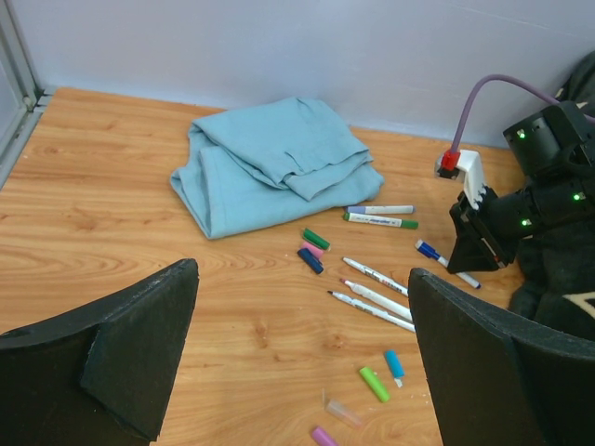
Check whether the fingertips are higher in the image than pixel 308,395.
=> Yes.
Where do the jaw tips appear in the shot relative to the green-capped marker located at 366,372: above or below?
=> The jaw tips appear above the green-capped marker located at 366,372 in the shot.
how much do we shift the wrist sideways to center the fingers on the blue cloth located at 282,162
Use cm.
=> Around 3.8 centimetres left.
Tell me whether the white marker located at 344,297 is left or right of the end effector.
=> Should be right.
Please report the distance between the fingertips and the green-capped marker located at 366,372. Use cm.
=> 30.5 centimetres away.
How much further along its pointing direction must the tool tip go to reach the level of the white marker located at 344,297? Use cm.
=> 14.8 centimetres forward.
